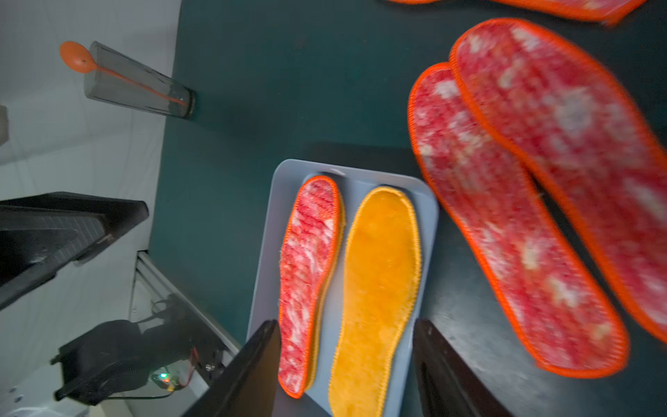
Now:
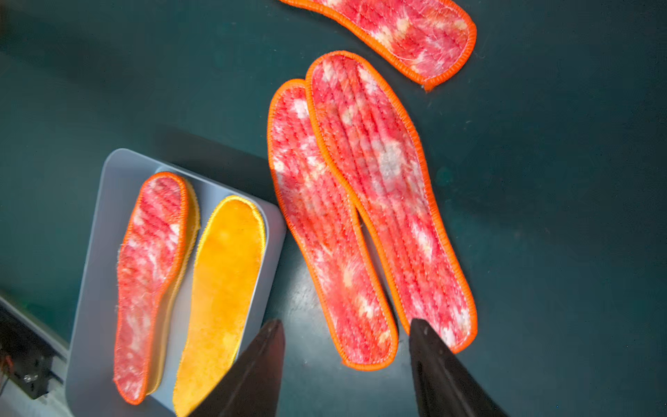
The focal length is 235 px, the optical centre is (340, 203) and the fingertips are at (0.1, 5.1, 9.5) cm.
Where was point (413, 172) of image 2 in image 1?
[614, 117]
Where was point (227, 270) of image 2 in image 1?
[378, 260]
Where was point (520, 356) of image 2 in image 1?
out of view
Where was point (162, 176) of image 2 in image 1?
[315, 179]
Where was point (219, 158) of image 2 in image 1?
[361, 159]
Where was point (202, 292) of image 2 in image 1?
[354, 284]
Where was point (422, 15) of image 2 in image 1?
out of view
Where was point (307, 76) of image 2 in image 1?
[451, 55]
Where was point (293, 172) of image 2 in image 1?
[443, 152]
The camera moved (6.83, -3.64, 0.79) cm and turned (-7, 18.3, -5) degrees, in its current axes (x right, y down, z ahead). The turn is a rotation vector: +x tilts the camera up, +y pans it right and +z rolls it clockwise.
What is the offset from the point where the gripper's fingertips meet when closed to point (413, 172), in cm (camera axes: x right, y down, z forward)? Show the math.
Same point in image 1: (614, 117)
Lens distortion: small
With the camera's turn undone = (614, 117) rotated by (7, -18.3, 5) degrees = (494, 126)
Parallax in x = 494 - 413 = 81 px
Pixels from centre = 494 - 340 = 154 px
Depth = (focal length * move right - pixels from centre * move ahead) / parallax = (235 * 6.83 - 154 * 0.79) / 81 = (1605.05 - 121.66) / 81 = 1483.39 / 81 = 18.3 cm
Right of the camera: about 5.8 cm
Down from the camera: about -2.2 cm
From the fingertips = (right, down, depth) - fingertips = (5.8, -2.2, 18.3) - (0.1, 5.1, 9.5) = (5.7, -7.3, 8.8) cm
Between the fingers? no
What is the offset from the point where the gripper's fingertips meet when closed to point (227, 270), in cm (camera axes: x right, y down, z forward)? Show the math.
Same point in image 1: (378, 260)
Lens distortion: small
With the camera's turn undone = (378, 260) rotated by (7, -18.3, 5) degrees = (298, 230)
Parallax in x = 298 - 227 = 71 px
Pixels from centre = 298 - 340 = -42 px
Depth = (focal length * move right - pixels from centre * move ahead) / parallax = (235 * 6.83 - (-42) * 0.79) / 71 = (1605.05 - (-33.18)) / 71 = 1638.23 / 71 = 23.1 cm
Right of the camera: about -11.2 cm
Down from the camera: about 6.2 cm
From the fingertips = (right, down, depth) - fingertips = (-11.2, 6.2, 23.1) - (0.1, 5.1, 9.5) = (-11.3, 1.1, 13.6) cm
Between the fingers? no
